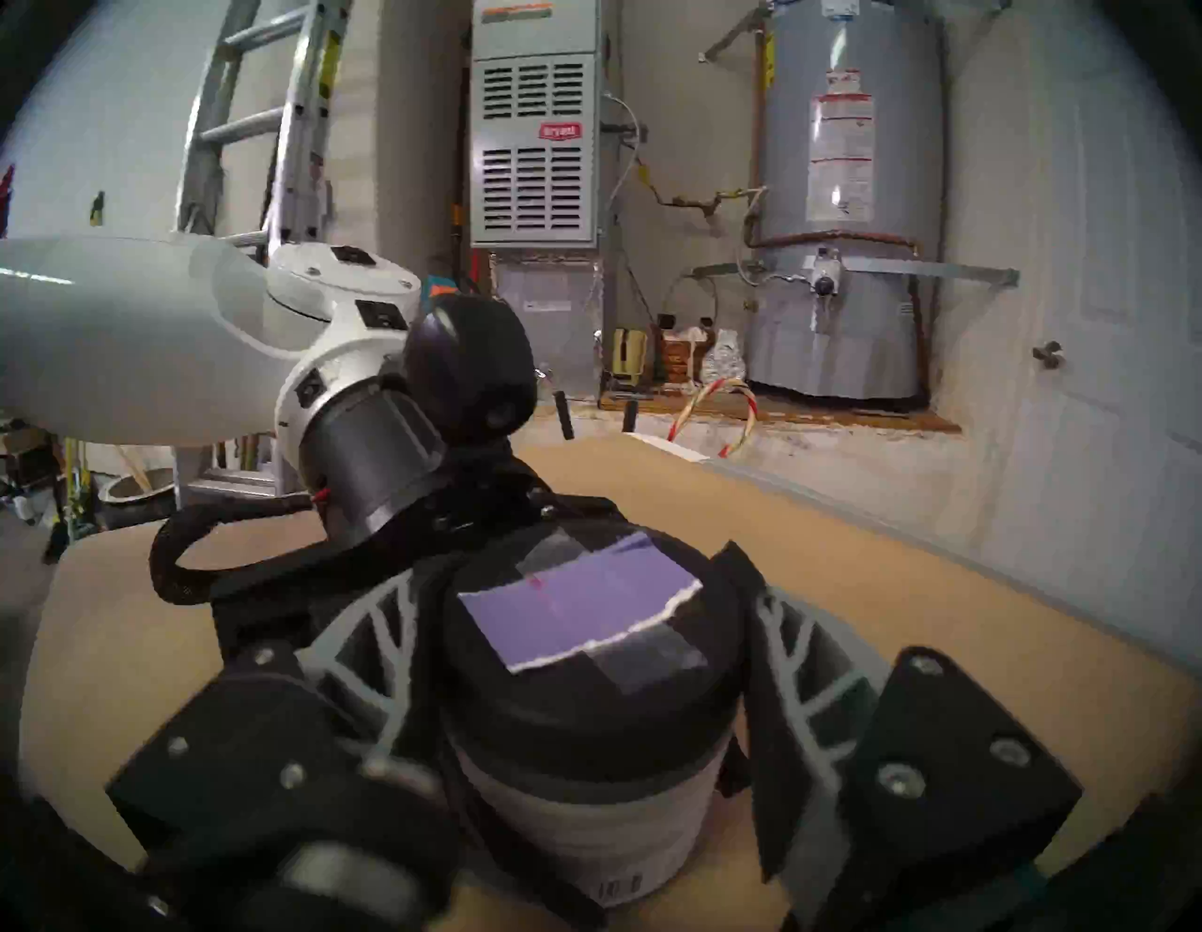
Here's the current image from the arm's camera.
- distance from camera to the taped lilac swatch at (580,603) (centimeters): 9.7
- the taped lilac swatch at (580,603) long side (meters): 0.047
